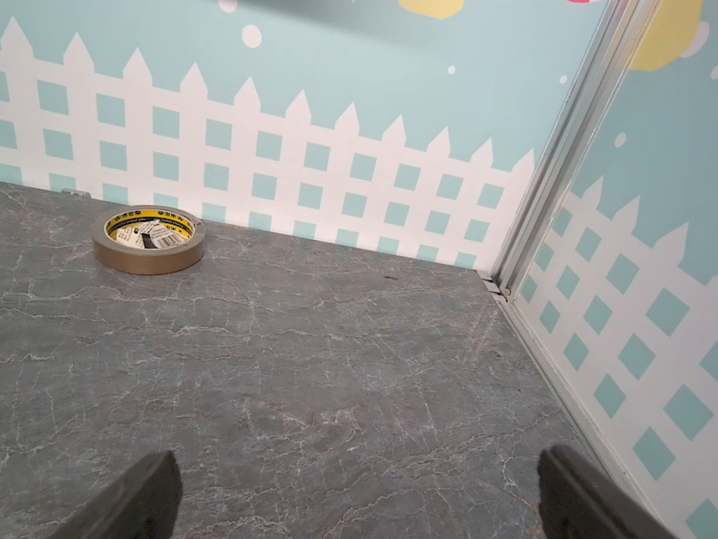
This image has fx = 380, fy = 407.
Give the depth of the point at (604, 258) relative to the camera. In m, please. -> 0.407 m.
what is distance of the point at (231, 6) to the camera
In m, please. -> 0.413 m.
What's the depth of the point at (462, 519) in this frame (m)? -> 0.241 m.
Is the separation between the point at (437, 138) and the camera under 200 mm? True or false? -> False.
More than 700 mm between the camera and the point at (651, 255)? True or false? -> False.
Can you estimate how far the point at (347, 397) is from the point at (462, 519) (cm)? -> 10.7 cm.
